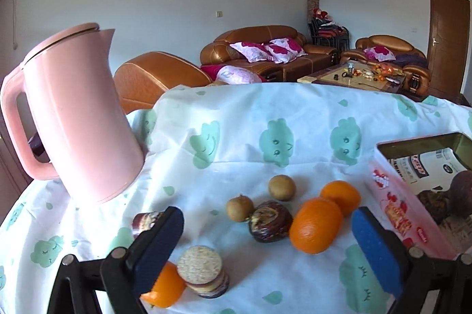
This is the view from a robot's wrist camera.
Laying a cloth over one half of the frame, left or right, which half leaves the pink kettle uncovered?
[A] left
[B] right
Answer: B
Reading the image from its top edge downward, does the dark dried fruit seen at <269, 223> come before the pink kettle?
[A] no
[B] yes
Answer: A
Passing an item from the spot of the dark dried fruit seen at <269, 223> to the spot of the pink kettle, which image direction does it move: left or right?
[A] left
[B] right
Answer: A
